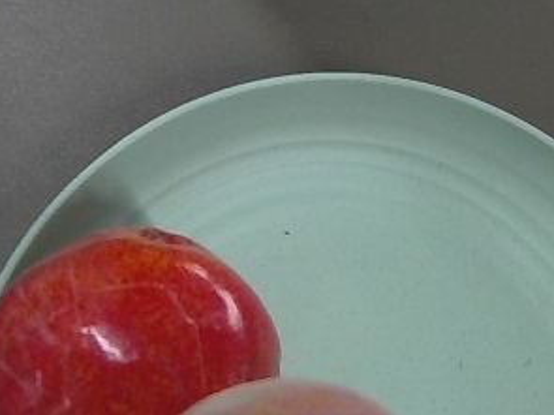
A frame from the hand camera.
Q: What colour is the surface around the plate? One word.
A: Grey
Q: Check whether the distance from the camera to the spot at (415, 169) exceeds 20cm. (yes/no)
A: yes
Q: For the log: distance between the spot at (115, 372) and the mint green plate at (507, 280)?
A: 14.4cm
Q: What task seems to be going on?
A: It looks like fruit is being placed on or picked up from a plate.
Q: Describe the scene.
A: A shiny red fruit is at the lower left, over a pale mint green plate with a raised rim. The plate rests on a plain grey surface. A blurry, pale pinkish rounded object is partly visible at the bottom edge.
